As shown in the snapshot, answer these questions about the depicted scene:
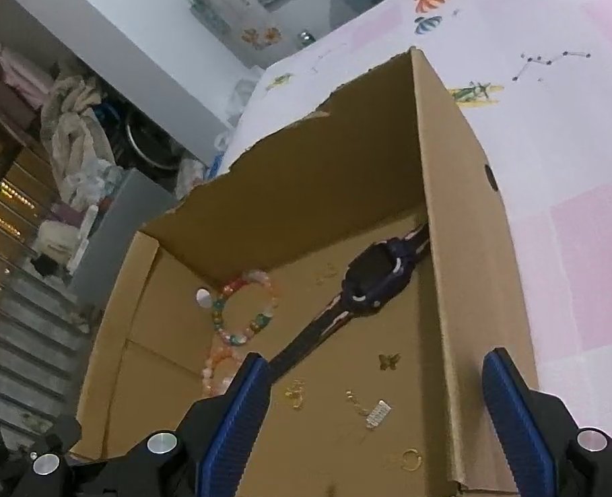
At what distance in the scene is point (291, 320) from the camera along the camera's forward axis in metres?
0.331

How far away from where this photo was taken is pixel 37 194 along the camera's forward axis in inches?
90.78

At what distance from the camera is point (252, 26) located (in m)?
1.775

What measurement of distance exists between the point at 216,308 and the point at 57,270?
5.839 ft

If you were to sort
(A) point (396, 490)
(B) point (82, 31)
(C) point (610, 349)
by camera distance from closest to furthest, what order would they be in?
(C) point (610, 349) → (A) point (396, 490) → (B) point (82, 31)

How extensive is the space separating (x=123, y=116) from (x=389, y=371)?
2.171 m

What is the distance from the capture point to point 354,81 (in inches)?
9.03

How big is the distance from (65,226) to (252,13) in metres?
1.323

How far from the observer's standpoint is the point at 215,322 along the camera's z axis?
15.73 inches

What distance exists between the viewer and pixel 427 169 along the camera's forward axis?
14.3cm

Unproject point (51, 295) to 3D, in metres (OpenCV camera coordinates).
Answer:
(-1.626, 0.279, 2.248)

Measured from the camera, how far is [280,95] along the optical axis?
24.68 inches

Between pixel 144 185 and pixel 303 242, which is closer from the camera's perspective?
pixel 303 242

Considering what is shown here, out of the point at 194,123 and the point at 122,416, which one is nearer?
the point at 122,416

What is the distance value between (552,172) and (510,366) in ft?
0.629

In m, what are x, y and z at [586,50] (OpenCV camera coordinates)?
(0.216, -0.164, 0.247)

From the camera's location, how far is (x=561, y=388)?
16.8 centimetres

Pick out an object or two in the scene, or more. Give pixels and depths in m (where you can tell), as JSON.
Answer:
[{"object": "beaded bracelet", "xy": [244, 308]}, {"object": "gold ring", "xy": [411, 460]}, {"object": "dark wristwatch", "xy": [365, 281], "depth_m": 0.276}, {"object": "open cardboard box", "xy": [466, 247], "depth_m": 0.149}, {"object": "butterfly charm", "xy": [387, 360], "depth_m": 0.249}]
